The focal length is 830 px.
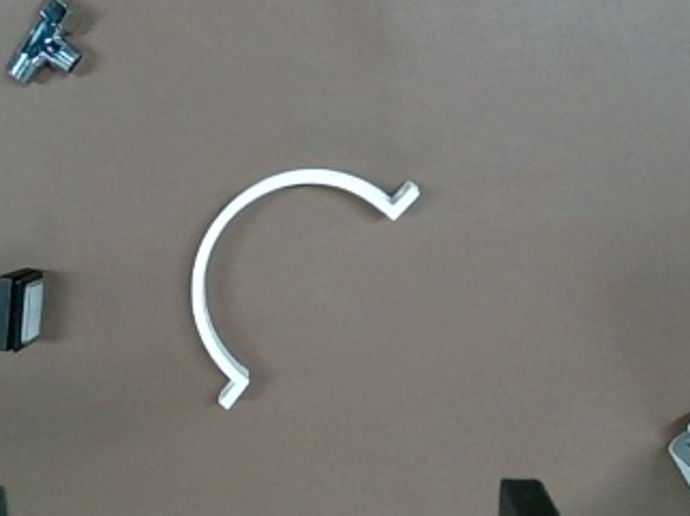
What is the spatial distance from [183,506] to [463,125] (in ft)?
1.093

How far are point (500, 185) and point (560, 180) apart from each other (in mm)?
43

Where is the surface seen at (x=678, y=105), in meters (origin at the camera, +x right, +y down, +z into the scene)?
(0.232, -0.107, 0.581)

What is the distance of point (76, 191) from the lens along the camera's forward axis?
21.78 inches

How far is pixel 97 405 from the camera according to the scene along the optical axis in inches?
22.88

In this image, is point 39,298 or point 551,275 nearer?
point 39,298

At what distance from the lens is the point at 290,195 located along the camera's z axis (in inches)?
22.33

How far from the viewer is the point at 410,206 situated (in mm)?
575

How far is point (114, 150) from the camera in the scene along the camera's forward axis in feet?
1.807

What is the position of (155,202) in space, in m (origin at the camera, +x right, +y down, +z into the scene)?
(-0.129, -0.038, 0.559)

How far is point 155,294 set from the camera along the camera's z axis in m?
0.571

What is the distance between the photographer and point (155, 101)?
1.795 feet

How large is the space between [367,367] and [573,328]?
0.489ft

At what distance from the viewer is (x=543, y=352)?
60.4 cm

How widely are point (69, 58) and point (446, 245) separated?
0.930 ft

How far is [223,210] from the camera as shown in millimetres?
551

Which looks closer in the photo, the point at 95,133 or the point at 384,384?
the point at 95,133

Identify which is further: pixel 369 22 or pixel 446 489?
pixel 446 489

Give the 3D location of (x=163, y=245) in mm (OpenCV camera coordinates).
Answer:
(-124, -9, 565)

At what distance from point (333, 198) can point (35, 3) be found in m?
0.238

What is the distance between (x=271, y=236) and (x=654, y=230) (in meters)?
0.271
